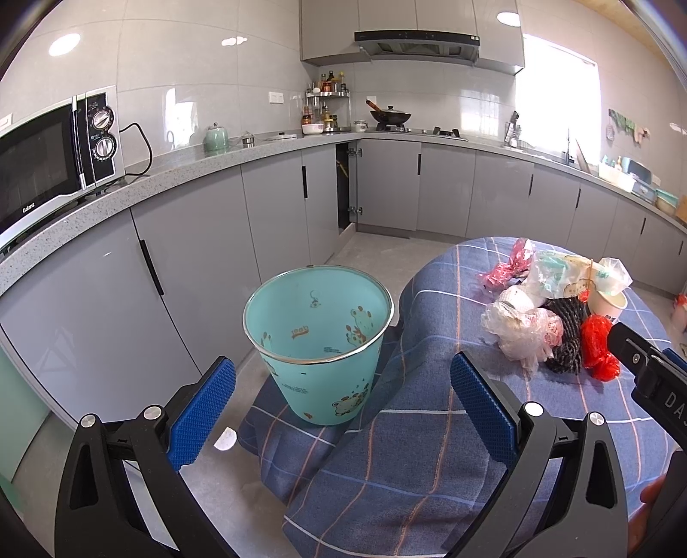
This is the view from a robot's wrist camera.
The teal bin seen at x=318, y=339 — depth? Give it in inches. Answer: roughly 20.9 in
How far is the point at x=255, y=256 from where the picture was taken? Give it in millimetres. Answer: roughly 911 mm
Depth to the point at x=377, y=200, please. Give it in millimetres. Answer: roughly 1890 mm
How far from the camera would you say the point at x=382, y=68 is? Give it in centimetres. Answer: roughly 173.6 cm
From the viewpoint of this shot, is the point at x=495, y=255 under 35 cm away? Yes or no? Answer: no
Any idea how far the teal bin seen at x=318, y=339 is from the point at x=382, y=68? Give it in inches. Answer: roughly 92.6 in
